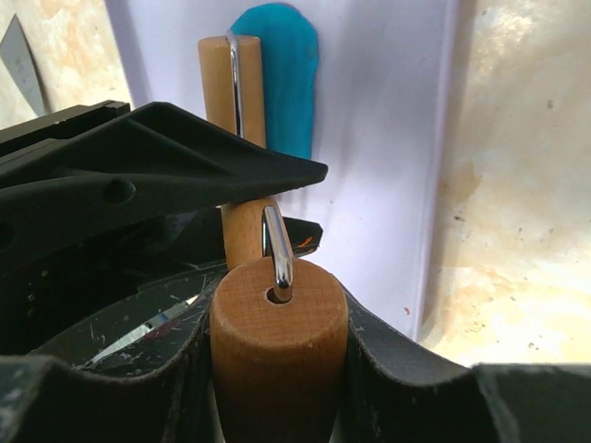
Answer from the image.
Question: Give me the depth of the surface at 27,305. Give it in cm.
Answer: 12.7 cm

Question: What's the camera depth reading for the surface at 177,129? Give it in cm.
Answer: 16.5 cm

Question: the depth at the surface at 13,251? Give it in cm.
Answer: 10.2 cm

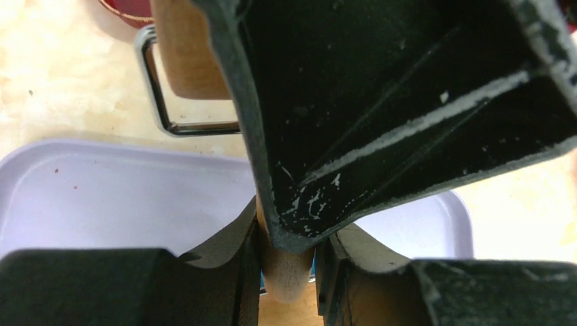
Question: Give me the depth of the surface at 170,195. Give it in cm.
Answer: 18.6 cm

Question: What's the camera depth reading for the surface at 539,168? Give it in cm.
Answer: 26.3 cm

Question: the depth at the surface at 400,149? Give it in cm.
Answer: 6.0 cm

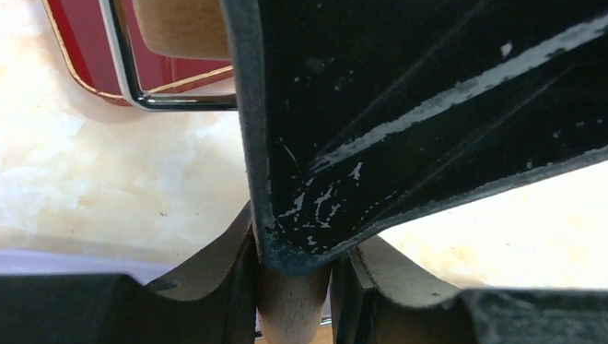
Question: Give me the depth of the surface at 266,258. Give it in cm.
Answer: 9.1 cm

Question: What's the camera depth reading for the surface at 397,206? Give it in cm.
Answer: 7.5 cm

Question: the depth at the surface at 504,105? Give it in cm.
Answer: 6.3 cm

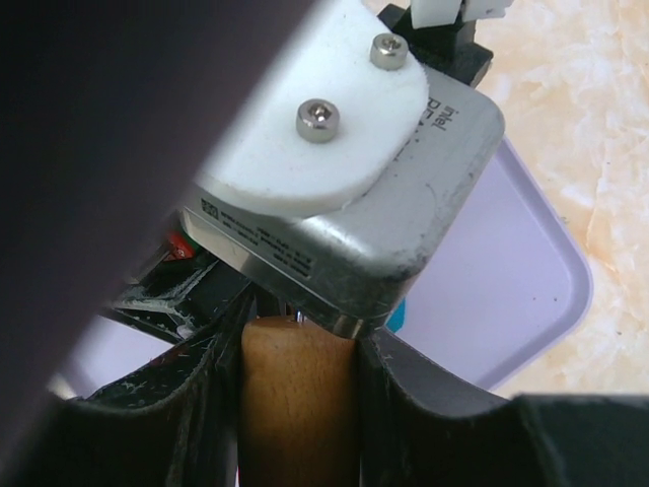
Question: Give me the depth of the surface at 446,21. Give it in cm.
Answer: 7.4 cm

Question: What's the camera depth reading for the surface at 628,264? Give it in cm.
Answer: 30.5 cm

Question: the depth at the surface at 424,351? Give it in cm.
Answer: 28.8 cm

